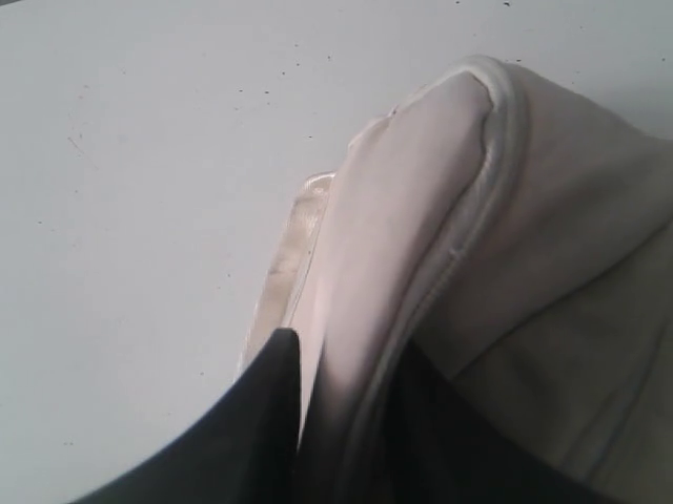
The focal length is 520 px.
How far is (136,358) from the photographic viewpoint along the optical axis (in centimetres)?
32.8

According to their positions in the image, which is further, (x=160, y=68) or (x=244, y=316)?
(x=160, y=68)

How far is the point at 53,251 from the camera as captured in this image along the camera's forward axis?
0.367m

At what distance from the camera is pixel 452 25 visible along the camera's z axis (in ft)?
1.236

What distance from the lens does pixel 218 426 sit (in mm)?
77

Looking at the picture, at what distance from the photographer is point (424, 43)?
0.375 m

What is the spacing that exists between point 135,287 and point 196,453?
0.299m

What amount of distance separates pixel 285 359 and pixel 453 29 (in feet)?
1.103

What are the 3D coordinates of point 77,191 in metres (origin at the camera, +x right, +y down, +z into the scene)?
(-0.189, -0.027, 0.382)

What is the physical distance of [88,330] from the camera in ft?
1.119

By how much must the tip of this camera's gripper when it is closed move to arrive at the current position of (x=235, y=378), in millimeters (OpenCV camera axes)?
(-62, 58, 193)

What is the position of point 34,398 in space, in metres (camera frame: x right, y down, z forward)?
(-0.190, 0.107, 0.330)

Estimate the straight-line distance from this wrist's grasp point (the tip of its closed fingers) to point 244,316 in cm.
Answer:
21.5

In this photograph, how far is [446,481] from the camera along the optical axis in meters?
0.064

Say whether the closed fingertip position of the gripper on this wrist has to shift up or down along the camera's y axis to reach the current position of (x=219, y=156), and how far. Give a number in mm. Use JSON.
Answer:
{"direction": "up", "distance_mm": 84}

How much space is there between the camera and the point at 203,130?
383 mm

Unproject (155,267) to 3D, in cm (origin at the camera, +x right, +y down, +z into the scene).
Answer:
(-12.1, 2.6, 34.9)

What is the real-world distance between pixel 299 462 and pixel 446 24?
0.348m

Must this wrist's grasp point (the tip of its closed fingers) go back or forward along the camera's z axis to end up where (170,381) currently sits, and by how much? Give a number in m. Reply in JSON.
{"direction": "forward", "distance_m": 0.199}

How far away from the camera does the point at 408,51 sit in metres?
0.374

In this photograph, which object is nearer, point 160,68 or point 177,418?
point 177,418

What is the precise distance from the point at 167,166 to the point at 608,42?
1.032 ft

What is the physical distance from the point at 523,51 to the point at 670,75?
0.091 m

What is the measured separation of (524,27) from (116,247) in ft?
1.057
